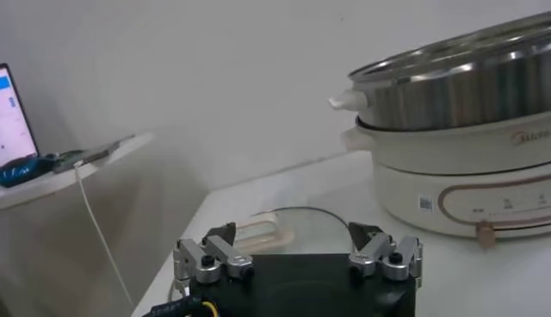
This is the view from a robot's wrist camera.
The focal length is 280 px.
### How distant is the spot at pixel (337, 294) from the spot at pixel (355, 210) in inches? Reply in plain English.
The distance is about 14.3 in.

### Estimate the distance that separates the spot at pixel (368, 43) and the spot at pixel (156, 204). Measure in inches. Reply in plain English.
I'd say 28.4 in.

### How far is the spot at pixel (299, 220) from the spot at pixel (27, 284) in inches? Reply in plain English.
Somewhere around 40.7 in.

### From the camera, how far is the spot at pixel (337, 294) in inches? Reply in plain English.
Its depth is about 5.3 in.

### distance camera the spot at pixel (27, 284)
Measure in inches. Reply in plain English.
37.3 in from the camera.

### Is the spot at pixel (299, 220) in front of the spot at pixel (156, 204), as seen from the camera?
Yes.

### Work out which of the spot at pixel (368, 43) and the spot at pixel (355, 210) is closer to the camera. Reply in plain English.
The spot at pixel (355, 210) is closer.

